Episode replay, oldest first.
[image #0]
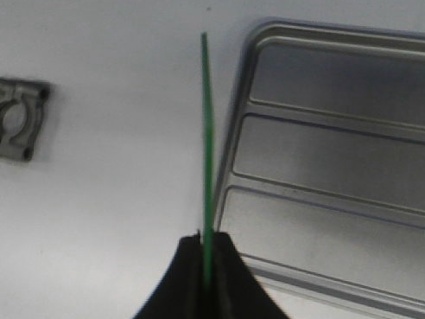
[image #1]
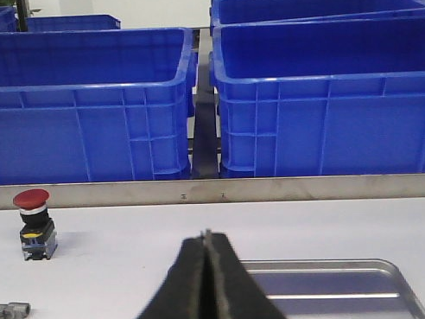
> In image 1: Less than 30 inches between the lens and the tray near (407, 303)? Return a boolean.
True
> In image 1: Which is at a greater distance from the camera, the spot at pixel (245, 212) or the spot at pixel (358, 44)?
spot at pixel (358, 44)
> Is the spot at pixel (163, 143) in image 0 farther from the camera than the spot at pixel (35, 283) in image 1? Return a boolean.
False
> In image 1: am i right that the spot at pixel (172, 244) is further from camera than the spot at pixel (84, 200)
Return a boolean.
False
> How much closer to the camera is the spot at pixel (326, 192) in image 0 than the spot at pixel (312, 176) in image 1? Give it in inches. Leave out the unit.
14.1
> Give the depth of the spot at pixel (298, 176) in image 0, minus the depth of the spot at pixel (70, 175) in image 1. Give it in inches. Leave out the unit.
-14.3
